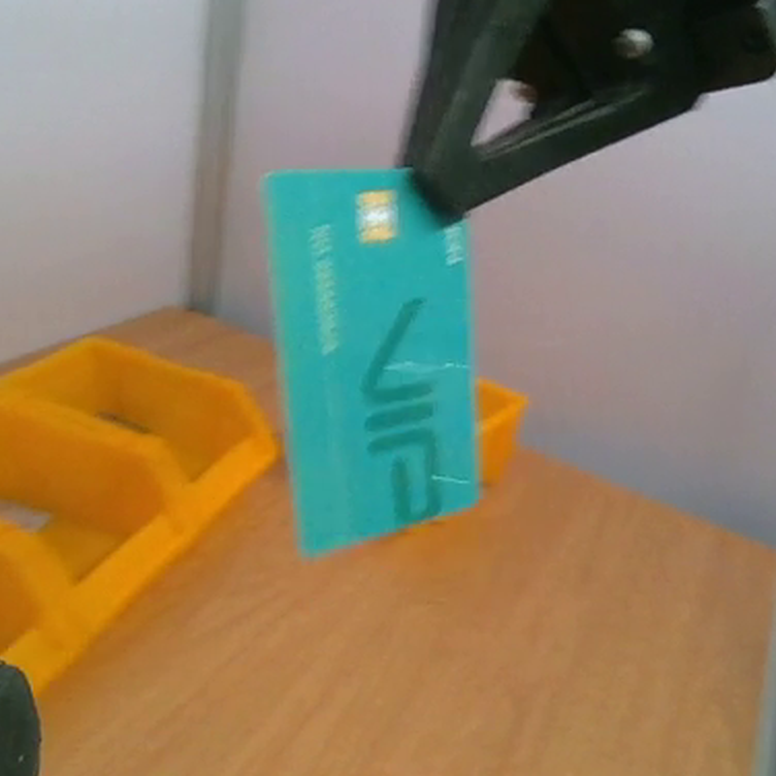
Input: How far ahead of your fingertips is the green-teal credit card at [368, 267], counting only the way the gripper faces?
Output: roughly 0.106 meters
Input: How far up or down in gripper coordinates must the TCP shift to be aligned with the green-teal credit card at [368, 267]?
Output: up by 0.025 meters
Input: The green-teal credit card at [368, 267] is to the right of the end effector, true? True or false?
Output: false
